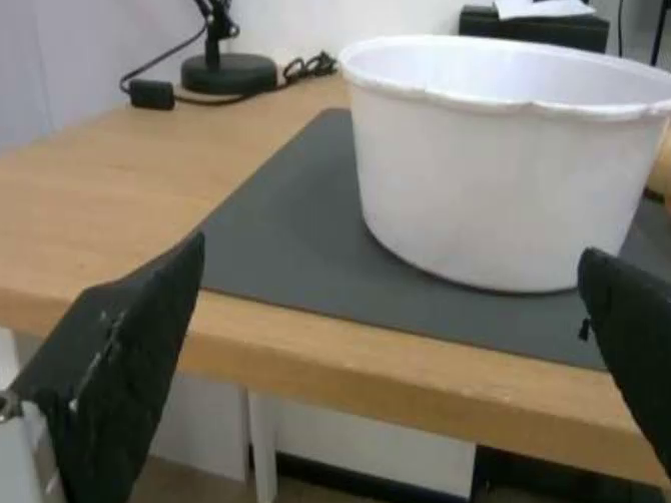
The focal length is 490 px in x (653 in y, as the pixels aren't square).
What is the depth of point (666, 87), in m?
0.32
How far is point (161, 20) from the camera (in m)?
0.95
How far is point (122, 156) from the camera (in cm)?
48.6
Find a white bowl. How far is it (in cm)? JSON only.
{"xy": [504, 153], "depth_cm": 26.3}
